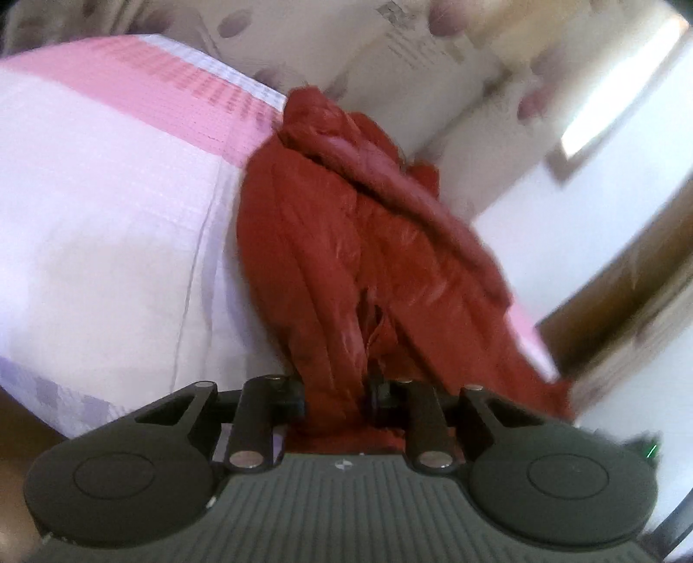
pixel (x=489, y=407) distance to camera:
8cm
lens-to-pixel (x=543, y=342) distance:
118cm
pixel (x=206, y=152) distance from lens:
26cm
less depth (pixel (x=96, y=480) vs pixel (x=241, y=161)):
Pixel (x=96, y=480)
distance from camera to pixel (x=192, y=192):
21cm
depth of pixel (x=511, y=134):
60cm
